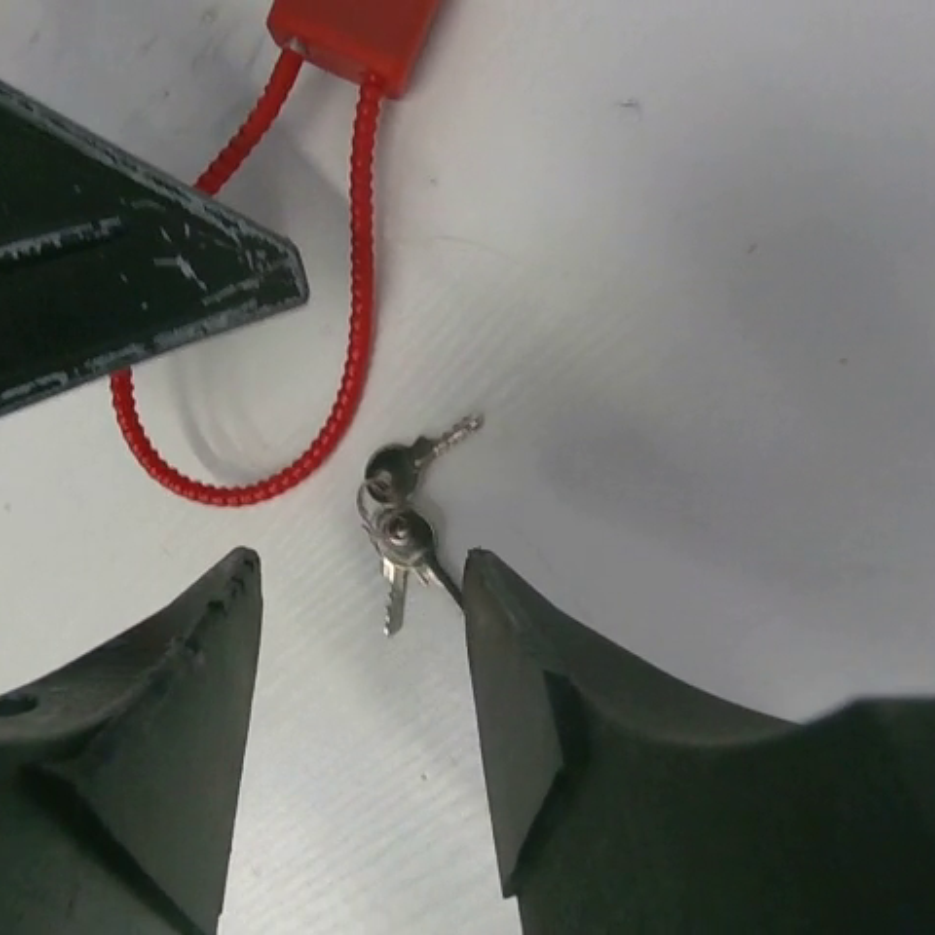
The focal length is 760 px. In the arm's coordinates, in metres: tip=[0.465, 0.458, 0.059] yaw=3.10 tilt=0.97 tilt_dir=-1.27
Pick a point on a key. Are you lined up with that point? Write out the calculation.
Key: pixel (396, 468)
Spot straight below the gripper: (423, 549)
Gap right in the image ≈ -0.007 m
Gap up in the image ≈ 0.019 m
Image right, in the arm's axes = (cos(yaw), sin(yaw)) = (cos(3.10), sin(3.10)) = (-0.999, 0.042)
Image up, in the arm's axes = (-sin(yaw), cos(yaw)) = (-0.042, -0.999)
Move = gap right × image right + gap up × image up = -0.007 × (-0.999, 0.042) + 0.019 × (-0.042, -0.999) = (0.006, -0.019) m
New position = tip + move = (0.465, 0.458) + (0.006, -0.019) = (0.471, 0.439) m
Length of the move = √(0.006² + (-0.019)²) = 0.01992 m
Lined up (within 0.02 m)? 0.01992 < 0.02, so yes
